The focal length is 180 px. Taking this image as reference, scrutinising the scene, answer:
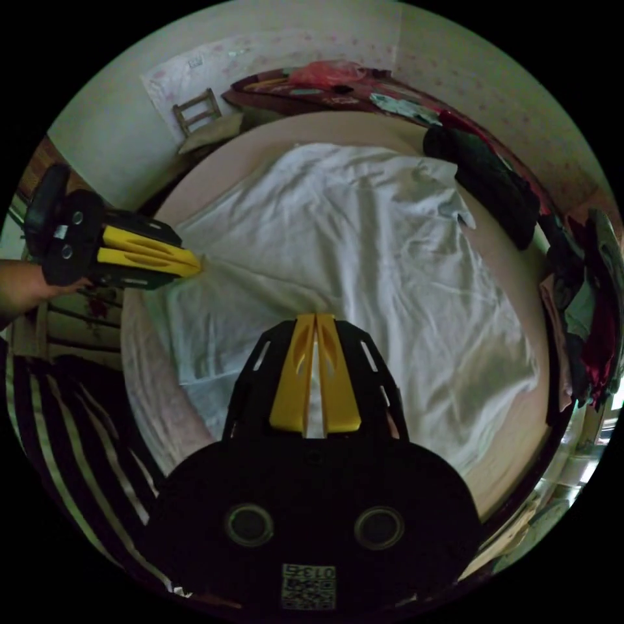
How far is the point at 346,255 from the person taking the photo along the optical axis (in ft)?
0.643

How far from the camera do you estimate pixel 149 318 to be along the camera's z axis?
19.1 centimetres

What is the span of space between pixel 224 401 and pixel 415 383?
8.01 inches

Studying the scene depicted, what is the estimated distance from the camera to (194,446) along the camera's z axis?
160mm

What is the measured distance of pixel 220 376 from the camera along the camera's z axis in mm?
175

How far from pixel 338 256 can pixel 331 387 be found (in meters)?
0.159

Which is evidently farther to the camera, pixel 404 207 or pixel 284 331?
pixel 404 207

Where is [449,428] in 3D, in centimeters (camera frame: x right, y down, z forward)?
(15.7, 12.8, 15.1)

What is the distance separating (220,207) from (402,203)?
26.2 centimetres

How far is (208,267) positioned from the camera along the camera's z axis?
19.9cm

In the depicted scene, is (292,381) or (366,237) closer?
(292,381)

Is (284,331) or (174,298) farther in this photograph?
(174,298)

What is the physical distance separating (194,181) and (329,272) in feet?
1.090

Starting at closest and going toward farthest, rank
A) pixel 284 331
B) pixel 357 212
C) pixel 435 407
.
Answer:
1. pixel 284 331
2. pixel 435 407
3. pixel 357 212

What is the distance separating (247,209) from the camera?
21.5 cm

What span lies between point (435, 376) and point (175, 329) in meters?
0.306

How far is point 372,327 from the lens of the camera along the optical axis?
18.0 centimetres

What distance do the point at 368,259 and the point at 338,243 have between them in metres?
0.039

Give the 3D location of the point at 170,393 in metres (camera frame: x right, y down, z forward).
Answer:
(-0.177, 0.094, 0.173)

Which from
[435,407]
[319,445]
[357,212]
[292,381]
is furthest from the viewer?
[357,212]

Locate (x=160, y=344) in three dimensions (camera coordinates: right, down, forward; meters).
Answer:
(-0.196, 0.036, 0.184)

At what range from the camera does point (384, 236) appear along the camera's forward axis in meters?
0.200

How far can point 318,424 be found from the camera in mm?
162
